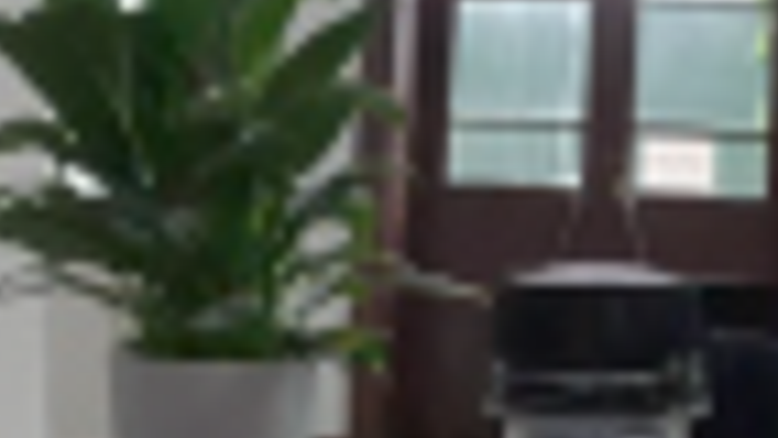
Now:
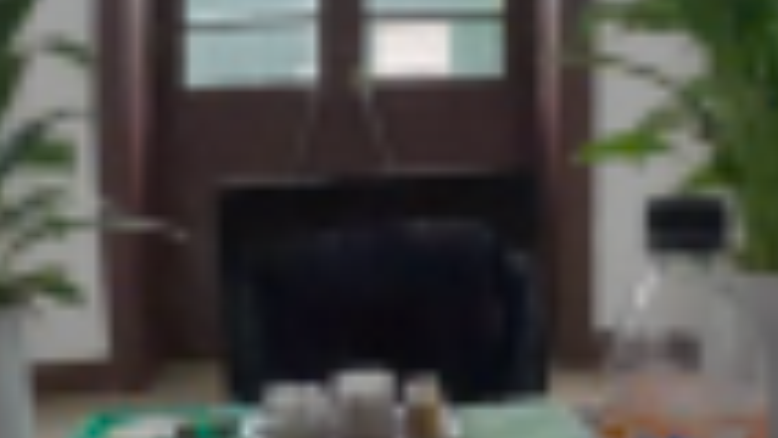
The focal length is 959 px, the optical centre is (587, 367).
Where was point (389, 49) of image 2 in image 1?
[653, 162]
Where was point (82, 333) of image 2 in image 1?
[332, 410]
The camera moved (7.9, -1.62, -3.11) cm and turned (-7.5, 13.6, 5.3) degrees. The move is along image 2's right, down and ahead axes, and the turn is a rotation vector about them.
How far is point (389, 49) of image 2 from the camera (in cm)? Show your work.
Match in image 1: (653, 162)
Lens distortion: too large to triangulate
Estimated depth ≈ 364.5 cm
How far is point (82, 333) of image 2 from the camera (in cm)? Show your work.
Match in image 1: (332, 410)
Lens distortion: too large to triangulate
Estimated depth ≈ 342.4 cm
